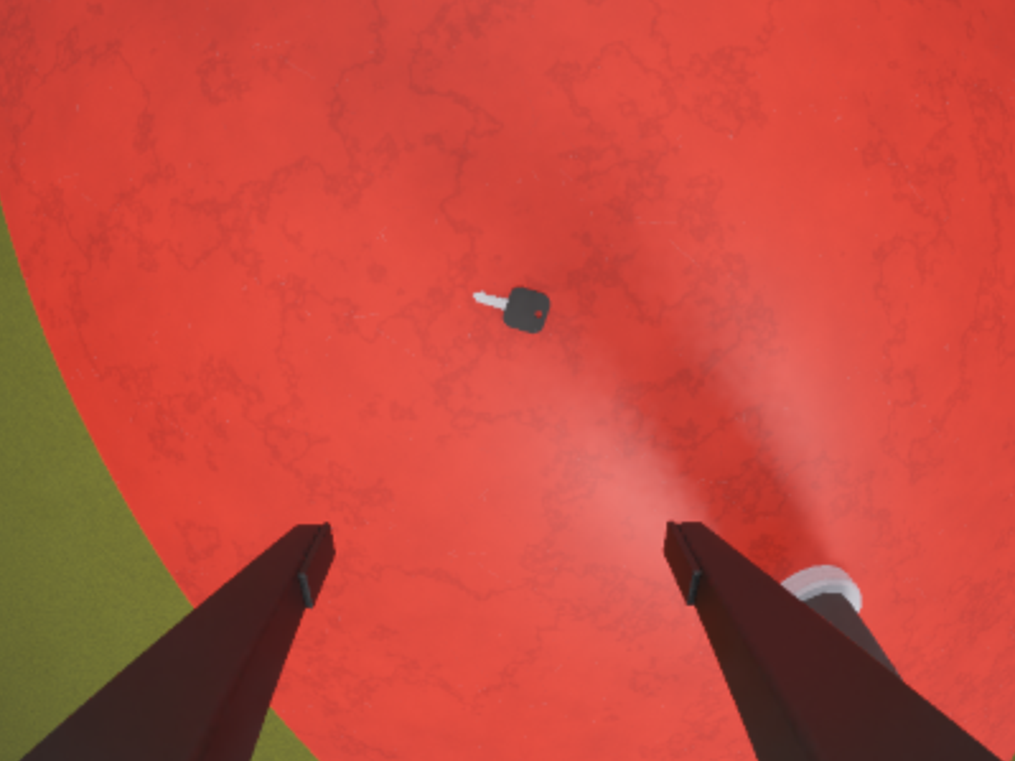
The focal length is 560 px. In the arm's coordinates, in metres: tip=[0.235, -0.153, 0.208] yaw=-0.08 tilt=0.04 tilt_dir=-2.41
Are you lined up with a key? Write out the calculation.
Key: at (520, 309)
Going straight down, the gripper lands at: (510, 302)
Gap right in the image: about 0.006 m
Gap up in the image: about -0.004 m
Image right, in the arm's axes = (cos(yaw), sin(yaw)) = (cos(-0.08), sin(-0.08)) = (0.997, -0.080)
Image up, in the arm's axes = (-sin(yaw), cos(yaw)) = (0.080, 0.997)
Move = gap right * image right + gap up * image up = 0.006 * (0.997, -0.080) + (-0.004) * (0.080, 0.997) = (0.006, -0.004) m
Goal = tip + move = (0.235, -0.153) + (0.006, -0.004) = (0.241, -0.157) m
Length of the move = sqrt(0.006^2 + (-0.004)^2) = 0.007 m
Lined up (within 0.02 m)? 0.007 < 0.02, so yes
